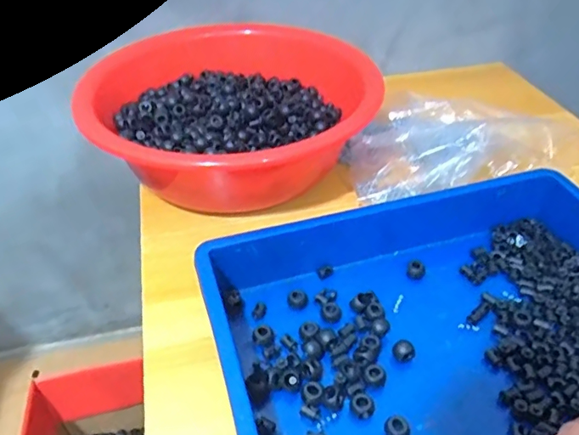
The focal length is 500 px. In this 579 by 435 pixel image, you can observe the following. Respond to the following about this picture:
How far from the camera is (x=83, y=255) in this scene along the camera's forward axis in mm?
922

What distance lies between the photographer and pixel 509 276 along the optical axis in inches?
18.68

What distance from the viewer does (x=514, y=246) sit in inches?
19.39

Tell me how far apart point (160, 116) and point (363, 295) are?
0.995ft

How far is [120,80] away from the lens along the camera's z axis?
2.143ft

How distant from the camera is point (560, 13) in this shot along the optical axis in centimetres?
88.4

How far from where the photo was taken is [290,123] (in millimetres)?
604

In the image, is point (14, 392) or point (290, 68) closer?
point (290, 68)

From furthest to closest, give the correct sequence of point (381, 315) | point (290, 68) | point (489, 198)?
1. point (290, 68)
2. point (489, 198)
3. point (381, 315)

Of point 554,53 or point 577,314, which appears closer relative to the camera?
point 577,314

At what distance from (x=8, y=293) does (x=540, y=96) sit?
3.136ft

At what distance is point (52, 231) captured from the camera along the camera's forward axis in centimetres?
86.4

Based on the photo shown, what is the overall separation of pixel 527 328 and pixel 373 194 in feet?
0.68

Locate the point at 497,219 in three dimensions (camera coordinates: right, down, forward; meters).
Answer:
(0.216, 0.002, 0.523)

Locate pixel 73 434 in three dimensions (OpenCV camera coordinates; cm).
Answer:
(-36.8, 36.9, 85.8)

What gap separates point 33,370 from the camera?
38.47 inches

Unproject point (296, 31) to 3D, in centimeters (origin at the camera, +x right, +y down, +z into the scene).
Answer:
(0.9, -23.5, 63.9)

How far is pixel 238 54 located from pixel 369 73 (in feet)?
0.67

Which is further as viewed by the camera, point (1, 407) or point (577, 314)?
point (1, 407)

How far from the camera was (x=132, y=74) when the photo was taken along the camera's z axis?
657 mm

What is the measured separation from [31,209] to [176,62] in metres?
0.36

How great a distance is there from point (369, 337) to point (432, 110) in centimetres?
33.0

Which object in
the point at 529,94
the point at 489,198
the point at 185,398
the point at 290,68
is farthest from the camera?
the point at 529,94
